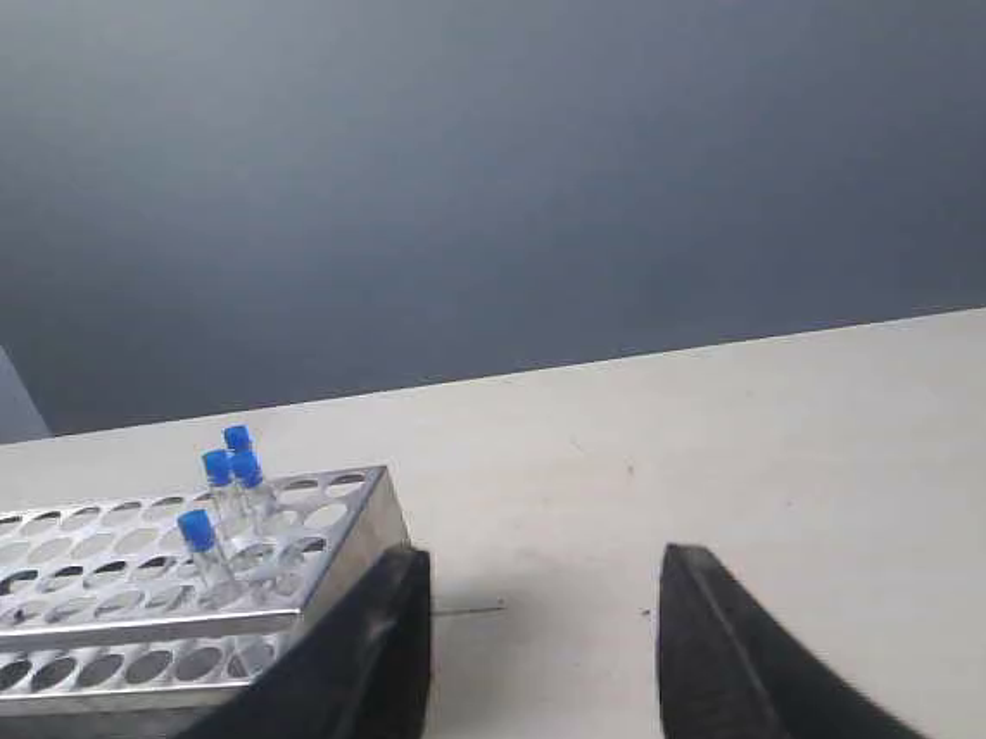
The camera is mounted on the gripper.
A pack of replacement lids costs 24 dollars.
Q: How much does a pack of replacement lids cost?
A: 24 dollars
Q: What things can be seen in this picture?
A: A metal rack with round holes, some clear tubes with blue caps, a pale tabletop, a grey wall or panel and two dark gripper fingers.
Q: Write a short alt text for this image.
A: Robot gripper near a lab holder on a table
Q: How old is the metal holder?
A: The photo can't show that.
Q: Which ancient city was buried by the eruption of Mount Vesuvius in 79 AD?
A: Pompeii was buried by that eruption, along with nearby Herculaneum.
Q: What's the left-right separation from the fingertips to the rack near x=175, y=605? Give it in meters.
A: 0.16 metres left
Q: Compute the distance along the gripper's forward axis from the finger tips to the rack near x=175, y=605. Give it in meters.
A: Approx. 0.21 metres
